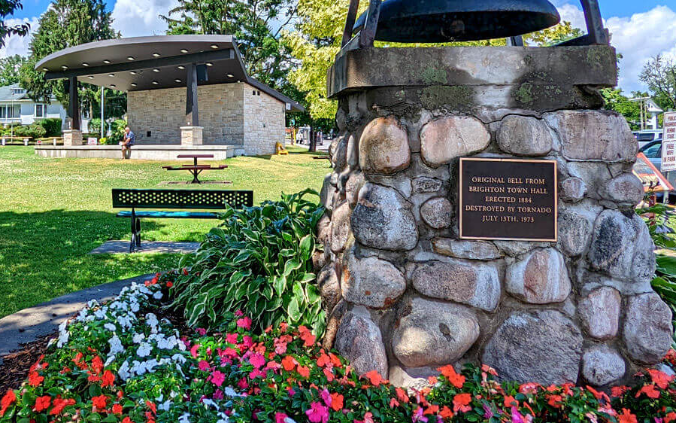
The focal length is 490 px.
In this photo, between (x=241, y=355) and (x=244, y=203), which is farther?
(x=244, y=203)

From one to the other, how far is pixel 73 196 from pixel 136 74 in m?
13.7

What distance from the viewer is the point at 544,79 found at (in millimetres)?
2681

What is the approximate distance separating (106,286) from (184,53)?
17.3 meters

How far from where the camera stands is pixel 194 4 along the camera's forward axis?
1485 inches

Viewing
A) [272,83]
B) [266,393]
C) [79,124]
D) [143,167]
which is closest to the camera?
[266,393]

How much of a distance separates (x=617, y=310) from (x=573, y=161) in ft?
2.55

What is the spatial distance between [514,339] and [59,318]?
3.05 m

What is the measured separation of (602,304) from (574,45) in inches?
53.7

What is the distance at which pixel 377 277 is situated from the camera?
262 centimetres

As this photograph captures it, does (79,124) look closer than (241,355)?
No

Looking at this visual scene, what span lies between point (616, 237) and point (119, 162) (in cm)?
1935

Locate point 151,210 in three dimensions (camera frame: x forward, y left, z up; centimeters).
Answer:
(682, 276, 1)

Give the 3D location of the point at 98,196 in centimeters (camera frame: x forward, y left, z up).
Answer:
(1117, 592, 34)

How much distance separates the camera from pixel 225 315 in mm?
3187

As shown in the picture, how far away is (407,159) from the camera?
260 centimetres

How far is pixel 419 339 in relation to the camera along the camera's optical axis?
2641 mm

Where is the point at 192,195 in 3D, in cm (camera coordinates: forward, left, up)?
(662, 207, 23)

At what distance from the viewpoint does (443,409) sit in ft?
7.48

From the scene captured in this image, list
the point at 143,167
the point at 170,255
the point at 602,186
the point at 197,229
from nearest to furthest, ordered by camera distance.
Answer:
the point at 602,186 < the point at 170,255 < the point at 197,229 < the point at 143,167

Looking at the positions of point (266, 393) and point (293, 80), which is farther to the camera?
point (293, 80)

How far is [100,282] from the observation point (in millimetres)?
4987

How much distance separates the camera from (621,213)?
111 inches
